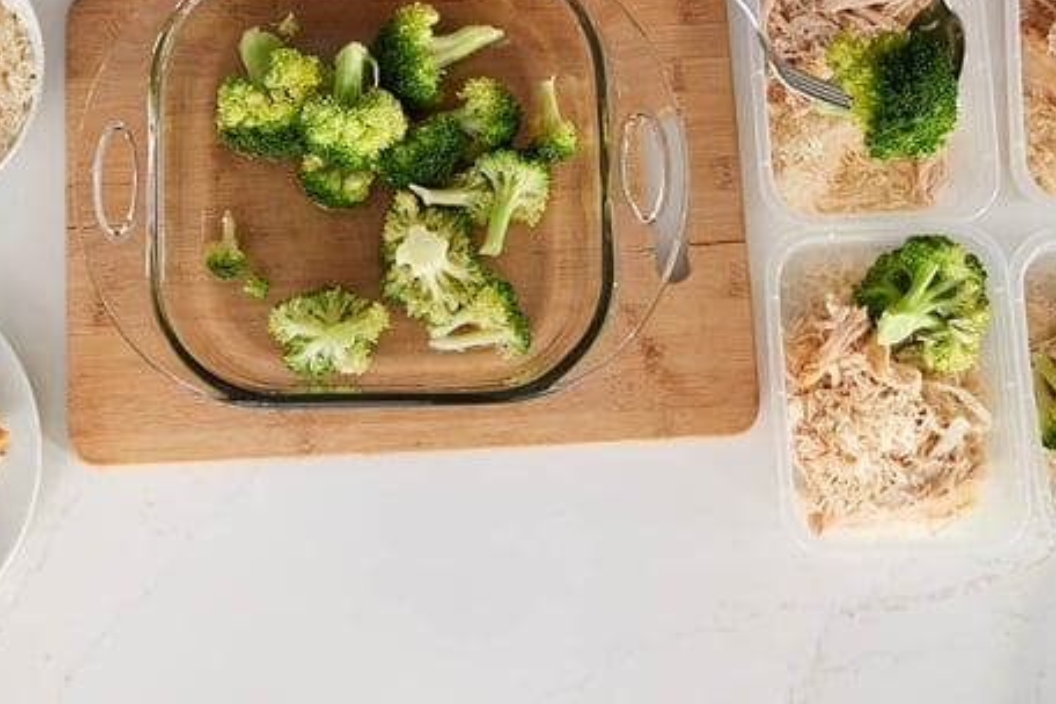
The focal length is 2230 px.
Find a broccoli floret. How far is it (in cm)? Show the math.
Pixel: (927, 302)
Endpoints: (892, 251), (971, 364)
Apparent size = sqrt((971 - 892)^2 + (364 - 251)^2) = 138 px
Real size ≈ 6.2 cm
Depth = focal length * real size / apparent size = 2230 * 6.2 / 138 = 100.2 cm
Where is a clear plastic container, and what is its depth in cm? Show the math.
Pixel: (996, 376)
Endpoints: (814, 230), (990, 550)
Apparent size = sqrt((990 - 814)^2 + (550 - 230)^2) = 365 px
Real size ≈ 16.7 cm
Depth = focal length * real size / apparent size = 2230 * 16.7 / 365 = 102.0 cm
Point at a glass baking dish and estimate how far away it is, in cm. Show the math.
Pixel: (313, 244)
Endpoints: (72, 193), (684, 165)
Apparent size = sqrt((684 - 72)^2 + (193 - 165)^2) = 613 px
Real size ≈ 28.1 cm
Depth = focal length * real size / apparent size = 2230 * 28.1 / 613 = 102.2 cm
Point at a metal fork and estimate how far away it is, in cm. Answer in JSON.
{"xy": [749, 12], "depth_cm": 98.5}
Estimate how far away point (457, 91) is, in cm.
103.4
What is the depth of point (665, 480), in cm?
102.8
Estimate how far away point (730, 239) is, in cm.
103.7
